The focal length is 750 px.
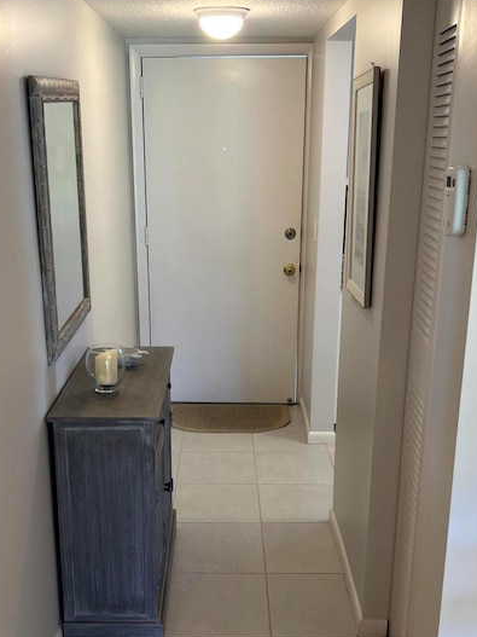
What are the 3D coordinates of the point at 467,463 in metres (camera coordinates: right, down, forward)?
(0.47, 0.30, 1.53)

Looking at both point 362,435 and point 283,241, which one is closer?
point 362,435

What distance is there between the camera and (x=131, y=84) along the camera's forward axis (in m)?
4.18

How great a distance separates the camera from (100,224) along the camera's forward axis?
3.23 metres

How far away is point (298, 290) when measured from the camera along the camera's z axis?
4.49 meters

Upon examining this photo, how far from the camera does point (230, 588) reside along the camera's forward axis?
2.75m

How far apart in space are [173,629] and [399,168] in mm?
1680

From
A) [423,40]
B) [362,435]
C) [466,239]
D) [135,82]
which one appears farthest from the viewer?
[135,82]

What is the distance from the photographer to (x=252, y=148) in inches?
170

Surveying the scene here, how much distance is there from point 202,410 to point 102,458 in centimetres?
230

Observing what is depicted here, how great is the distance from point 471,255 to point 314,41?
296 cm

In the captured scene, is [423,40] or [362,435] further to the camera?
[362,435]

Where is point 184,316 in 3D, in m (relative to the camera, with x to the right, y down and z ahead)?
(-0.33, -0.01, 4.51)

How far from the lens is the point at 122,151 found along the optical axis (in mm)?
3983

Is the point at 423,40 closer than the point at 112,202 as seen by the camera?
Yes

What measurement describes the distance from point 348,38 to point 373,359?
1.74 meters

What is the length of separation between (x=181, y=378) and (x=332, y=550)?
1866mm

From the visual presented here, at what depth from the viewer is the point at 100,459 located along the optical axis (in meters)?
2.26

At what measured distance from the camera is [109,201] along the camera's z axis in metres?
3.49

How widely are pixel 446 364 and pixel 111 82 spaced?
264 centimetres

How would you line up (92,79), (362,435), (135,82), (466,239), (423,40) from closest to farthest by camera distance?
(466,239)
(423,40)
(362,435)
(92,79)
(135,82)

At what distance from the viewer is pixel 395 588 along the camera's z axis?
238 centimetres

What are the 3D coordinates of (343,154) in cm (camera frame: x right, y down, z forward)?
(51, -79, 371)
